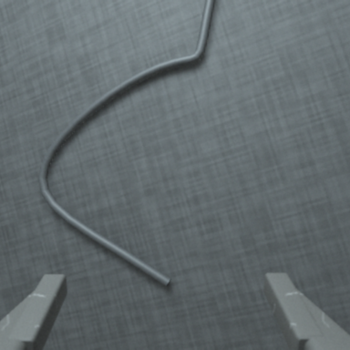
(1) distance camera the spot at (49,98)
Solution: 10.8 inches
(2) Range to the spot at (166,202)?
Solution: 9.8 inches
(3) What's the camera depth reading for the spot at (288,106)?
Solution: 9.1 inches
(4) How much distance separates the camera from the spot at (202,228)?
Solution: 9.6 inches
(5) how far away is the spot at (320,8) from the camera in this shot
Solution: 9.0 inches
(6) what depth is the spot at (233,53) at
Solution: 9.5 inches
